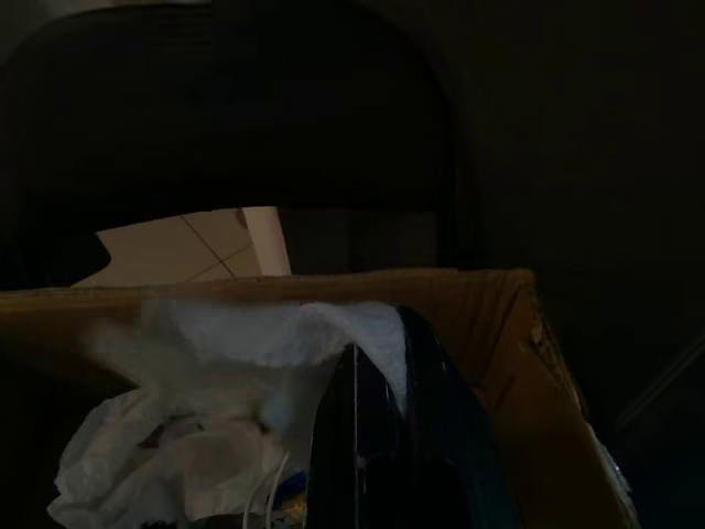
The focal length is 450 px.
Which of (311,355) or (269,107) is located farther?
(269,107)

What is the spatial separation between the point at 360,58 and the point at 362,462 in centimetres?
37.0

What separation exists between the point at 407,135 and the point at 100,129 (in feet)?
0.869

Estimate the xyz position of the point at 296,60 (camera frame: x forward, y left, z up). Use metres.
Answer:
(0.376, 0.048, 0.167)

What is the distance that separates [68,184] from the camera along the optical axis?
0.398 metres

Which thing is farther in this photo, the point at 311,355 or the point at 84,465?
the point at 84,465

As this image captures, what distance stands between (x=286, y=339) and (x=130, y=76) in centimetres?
36.6

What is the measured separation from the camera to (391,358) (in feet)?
0.265

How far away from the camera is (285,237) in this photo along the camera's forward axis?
75.7cm

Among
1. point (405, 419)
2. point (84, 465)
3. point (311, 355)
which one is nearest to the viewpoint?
point (405, 419)

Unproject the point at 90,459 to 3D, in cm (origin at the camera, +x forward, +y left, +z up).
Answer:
(32.9, 19.3, -14.7)

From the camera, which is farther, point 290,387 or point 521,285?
point 521,285

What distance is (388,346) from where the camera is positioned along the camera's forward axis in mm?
83

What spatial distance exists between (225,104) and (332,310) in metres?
0.342

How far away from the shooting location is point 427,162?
409mm

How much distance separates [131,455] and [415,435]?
0.344m

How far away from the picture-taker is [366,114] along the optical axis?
0.391 metres

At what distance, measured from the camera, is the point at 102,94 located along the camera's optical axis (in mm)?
377

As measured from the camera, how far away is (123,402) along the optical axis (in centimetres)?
37.4

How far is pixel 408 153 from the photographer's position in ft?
1.328

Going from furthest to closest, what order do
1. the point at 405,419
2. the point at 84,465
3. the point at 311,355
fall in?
the point at 84,465
the point at 311,355
the point at 405,419

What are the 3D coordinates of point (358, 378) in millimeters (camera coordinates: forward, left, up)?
(78, -1, -21)

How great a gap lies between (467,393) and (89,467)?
350 millimetres
